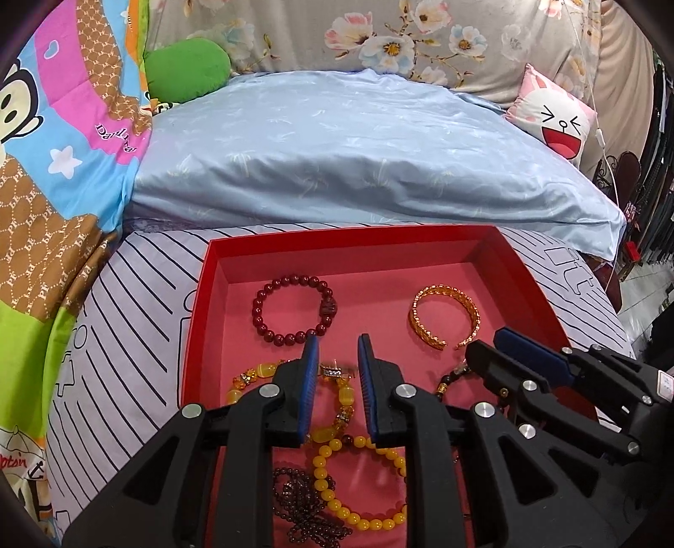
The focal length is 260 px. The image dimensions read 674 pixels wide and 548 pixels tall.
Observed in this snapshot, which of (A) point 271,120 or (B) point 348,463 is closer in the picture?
(B) point 348,463

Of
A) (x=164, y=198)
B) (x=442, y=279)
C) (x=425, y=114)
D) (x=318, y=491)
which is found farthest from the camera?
(x=425, y=114)

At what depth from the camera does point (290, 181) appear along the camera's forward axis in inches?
12.06

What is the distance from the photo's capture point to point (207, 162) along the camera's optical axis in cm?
27.9

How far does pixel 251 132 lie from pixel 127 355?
347 millimetres

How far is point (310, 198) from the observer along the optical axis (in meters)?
0.327

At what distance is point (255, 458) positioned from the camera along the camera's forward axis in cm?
4.8

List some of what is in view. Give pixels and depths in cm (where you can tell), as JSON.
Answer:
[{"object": "pale blue pillow", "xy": [358, 139], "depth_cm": 33.7}, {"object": "dark red bead bracelet", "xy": [257, 304]}, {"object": "small stone-set ring", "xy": [335, 371]}, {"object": "amber bead bracelet", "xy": [236, 394]}, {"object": "yellow bead bracelet", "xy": [321, 464]}, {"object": "red tray", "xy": [421, 236], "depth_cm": 19.6}]

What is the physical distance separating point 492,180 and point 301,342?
1.174 ft

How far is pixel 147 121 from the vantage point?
0.370m

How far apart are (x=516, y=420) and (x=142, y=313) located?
0.865 ft

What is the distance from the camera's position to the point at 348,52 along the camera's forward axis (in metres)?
0.720

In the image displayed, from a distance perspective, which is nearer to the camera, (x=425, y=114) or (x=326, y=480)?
(x=326, y=480)

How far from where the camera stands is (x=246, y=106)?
18.19 inches

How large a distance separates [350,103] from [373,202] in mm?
331

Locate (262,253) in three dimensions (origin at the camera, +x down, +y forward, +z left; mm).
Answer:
(-15, 183, 54)

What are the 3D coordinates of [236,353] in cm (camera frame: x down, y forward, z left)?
(5.5, 16.4, 7.0)

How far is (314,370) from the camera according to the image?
95 mm
